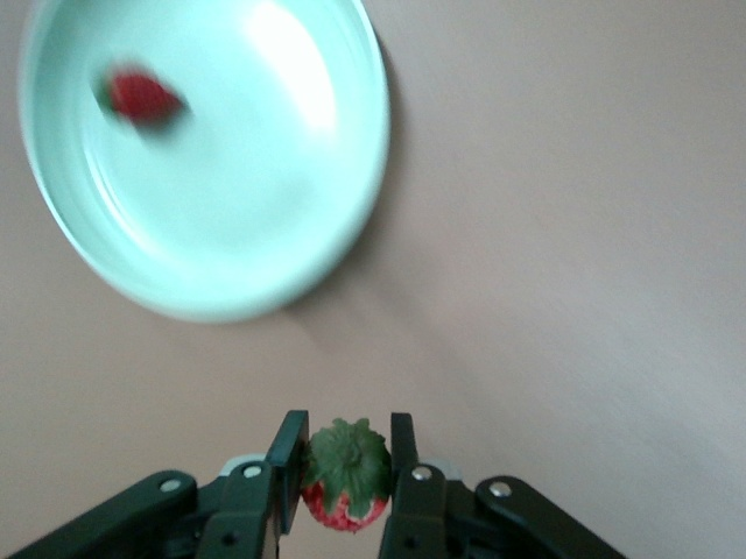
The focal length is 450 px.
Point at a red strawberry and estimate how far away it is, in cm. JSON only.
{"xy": [345, 492], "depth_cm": 12.8}
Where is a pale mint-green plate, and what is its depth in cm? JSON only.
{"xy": [213, 216], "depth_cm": 24.9}
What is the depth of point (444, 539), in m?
0.09
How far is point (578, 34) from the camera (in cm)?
20.8
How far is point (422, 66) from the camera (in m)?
0.22
